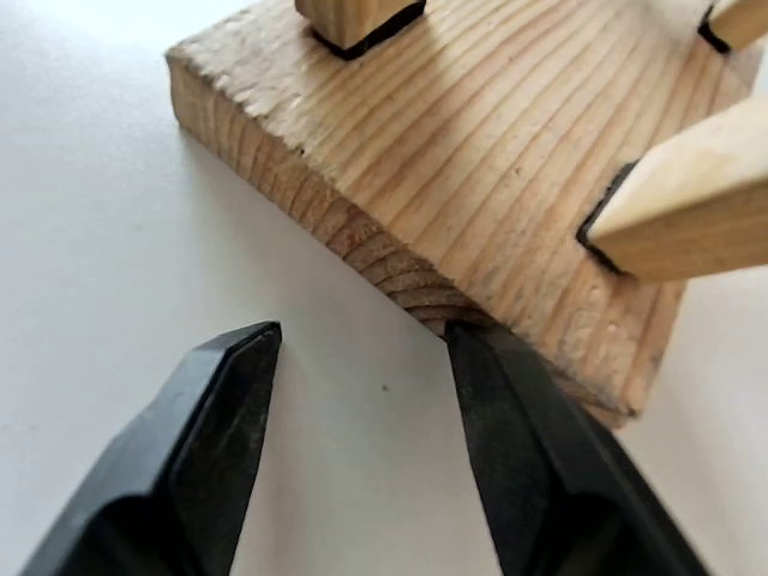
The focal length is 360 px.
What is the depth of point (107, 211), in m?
0.099
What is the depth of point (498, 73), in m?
0.115
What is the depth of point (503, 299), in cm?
9.0
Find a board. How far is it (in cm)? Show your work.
Pixel: (447, 159)
Edges: (171, 48), (603, 191)
Span in pixels = sqrt((603 - 171)**2 + (191 - 48)**2) = 455 px
Real span ~ 12.5 cm
Distance = focal length * real span / span in pixels = 360 * 12.5 / 455 = 9.9 cm
